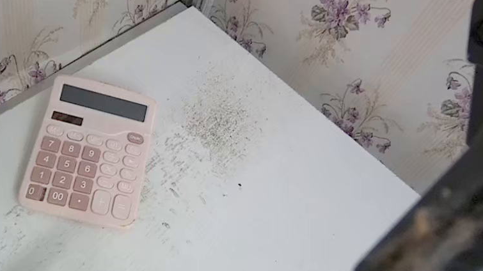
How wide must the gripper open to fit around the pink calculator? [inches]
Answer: 4.7 in
